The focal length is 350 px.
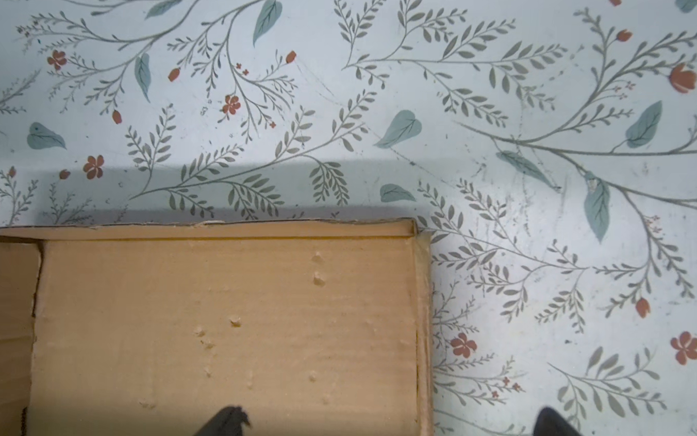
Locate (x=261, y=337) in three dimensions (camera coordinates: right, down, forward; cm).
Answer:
(-5.5, 7.3, 23.2)

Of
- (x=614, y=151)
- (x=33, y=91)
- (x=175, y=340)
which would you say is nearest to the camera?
(x=614, y=151)

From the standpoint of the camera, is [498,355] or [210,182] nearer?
[498,355]

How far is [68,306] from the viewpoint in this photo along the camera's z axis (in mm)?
263

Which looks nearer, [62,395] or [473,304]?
[473,304]

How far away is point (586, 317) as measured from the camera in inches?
7.54

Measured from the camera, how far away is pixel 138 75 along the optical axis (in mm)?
268

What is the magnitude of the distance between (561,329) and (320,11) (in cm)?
24.7

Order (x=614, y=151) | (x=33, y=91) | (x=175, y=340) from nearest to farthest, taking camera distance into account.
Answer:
(x=614, y=151)
(x=175, y=340)
(x=33, y=91)

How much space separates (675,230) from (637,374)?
3.26 inches

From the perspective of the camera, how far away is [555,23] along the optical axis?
208 mm

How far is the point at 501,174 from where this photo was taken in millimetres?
209

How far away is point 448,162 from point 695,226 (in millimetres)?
149

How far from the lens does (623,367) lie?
0.185m

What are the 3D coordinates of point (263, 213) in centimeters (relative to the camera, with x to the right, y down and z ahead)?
(-5.5, -0.2, 24.1)

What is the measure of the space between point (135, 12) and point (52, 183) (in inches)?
5.09

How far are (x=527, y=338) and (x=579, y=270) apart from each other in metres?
0.050

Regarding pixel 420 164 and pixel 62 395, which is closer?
pixel 420 164

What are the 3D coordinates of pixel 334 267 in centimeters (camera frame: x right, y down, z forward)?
(-0.8, 3.0, 22.5)

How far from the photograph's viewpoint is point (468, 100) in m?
0.217

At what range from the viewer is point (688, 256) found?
0.182 m

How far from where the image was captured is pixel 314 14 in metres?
0.243

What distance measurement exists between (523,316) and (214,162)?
22.3 centimetres
